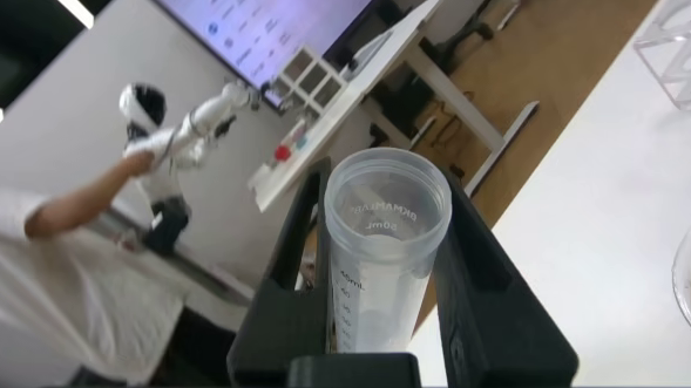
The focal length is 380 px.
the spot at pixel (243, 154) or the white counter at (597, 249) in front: The white counter at (597, 249)
